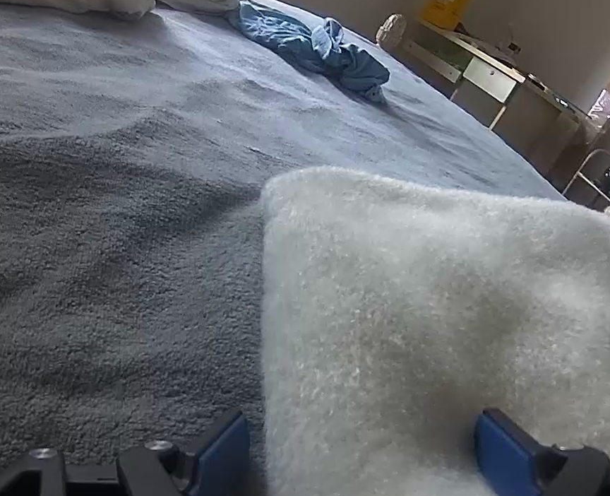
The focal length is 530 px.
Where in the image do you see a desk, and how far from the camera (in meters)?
(497, 77), 1.823 meters

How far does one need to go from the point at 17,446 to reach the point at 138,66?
1.216 ft

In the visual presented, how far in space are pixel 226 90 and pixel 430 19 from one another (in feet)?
6.593

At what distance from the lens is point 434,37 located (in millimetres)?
2156

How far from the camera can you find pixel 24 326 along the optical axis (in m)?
0.154

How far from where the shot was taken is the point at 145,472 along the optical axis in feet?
0.291

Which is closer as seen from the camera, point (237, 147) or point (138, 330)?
point (138, 330)

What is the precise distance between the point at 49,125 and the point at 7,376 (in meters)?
0.181

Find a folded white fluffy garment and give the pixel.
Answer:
(461, 295)

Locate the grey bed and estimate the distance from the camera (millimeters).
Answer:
(3, 240), 183 millimeters

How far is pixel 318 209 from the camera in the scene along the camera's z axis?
22.2 centimetres

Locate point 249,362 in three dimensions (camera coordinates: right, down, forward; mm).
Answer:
(-21, 41, 189)

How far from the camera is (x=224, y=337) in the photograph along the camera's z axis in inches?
7.63

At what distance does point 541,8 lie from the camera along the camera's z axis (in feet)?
7.228

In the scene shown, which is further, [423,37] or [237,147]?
[423,37]

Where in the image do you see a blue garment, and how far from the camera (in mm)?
(328, 51), 700 mm

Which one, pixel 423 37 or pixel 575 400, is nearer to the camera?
pixel 575 400

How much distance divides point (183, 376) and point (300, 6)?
2.257 metres

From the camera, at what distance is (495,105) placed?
1819 mm

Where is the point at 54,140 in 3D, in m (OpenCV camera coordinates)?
(-0.129, -0.057, 0.247)

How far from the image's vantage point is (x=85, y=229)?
0.689 ft
